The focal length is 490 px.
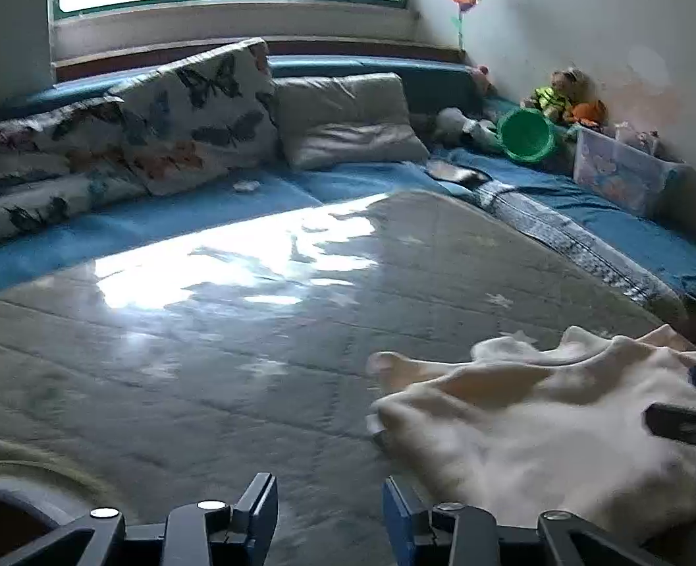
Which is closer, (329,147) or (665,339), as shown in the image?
(665,339)

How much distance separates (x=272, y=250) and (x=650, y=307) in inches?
46.61

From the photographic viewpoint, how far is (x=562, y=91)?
2052mm

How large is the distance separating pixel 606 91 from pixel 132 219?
6.609ft

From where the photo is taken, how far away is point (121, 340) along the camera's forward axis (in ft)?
1.09

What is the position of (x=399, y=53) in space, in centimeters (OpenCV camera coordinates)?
(27.5, -123.7, 242.4)

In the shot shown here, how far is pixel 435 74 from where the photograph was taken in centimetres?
224.2

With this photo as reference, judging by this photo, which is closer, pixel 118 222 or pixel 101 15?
pixel 118 222

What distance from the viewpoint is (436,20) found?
269.8 centimetres

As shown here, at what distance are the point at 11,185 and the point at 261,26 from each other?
63.54 inches

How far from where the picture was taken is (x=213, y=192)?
151.1 centimetres

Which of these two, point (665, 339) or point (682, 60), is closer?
point (665, 339)

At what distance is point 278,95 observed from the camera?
5.881 feet

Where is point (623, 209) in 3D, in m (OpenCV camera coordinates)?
(1.061, -0.323, 1.690)

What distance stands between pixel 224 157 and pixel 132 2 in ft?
4.23

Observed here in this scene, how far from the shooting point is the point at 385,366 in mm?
311

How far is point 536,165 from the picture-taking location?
1992 millimetres
